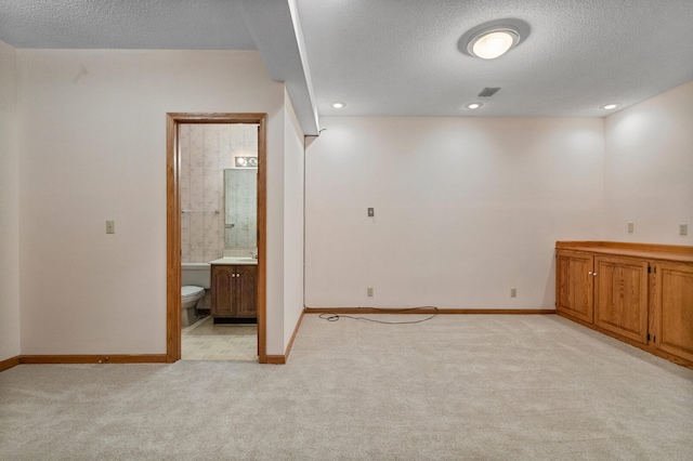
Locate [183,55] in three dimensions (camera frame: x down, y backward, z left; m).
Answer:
(-1.43, -2.67, 1.33)

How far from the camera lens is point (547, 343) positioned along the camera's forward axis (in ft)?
10.2

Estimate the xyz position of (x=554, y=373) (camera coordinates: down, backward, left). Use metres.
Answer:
(1.07, -2.45, -1.56)

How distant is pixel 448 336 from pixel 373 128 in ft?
8.67

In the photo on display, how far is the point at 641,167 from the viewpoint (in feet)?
12.0

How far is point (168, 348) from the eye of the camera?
266 centimetres

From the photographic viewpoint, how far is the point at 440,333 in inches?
134

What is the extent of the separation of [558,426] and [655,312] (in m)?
1.90

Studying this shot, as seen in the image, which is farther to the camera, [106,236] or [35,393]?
[106,236]

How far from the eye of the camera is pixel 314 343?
10.2 feet

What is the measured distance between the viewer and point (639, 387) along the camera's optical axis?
2.25 metres

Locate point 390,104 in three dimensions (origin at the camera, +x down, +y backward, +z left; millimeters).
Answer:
(-1453, -3771, -505)

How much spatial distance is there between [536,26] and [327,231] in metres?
2.87

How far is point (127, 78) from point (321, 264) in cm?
270

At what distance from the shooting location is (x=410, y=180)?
13.8ft

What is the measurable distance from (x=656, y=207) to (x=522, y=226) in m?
1.28

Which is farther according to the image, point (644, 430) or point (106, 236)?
point (106, 236)

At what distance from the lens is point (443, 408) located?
198cm

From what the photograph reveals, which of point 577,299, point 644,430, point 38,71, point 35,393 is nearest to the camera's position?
point 644,430

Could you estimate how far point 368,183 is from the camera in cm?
422

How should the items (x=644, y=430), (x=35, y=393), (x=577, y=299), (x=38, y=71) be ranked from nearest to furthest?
1. (x=644, y=430)
2. (x=35, y=393)
3. (x=38, y=71)
4. (x=577, y=299)

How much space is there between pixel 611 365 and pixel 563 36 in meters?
2.56
